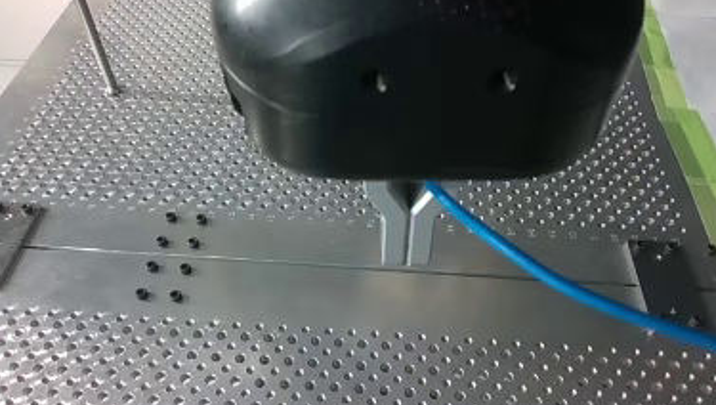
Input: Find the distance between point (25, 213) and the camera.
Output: 575 mm
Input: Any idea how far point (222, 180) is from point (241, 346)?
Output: 200 mm
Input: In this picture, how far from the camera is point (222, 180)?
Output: 615 mm
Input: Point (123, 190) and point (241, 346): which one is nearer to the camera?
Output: point (241, 346)
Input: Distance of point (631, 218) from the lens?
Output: 586 mm
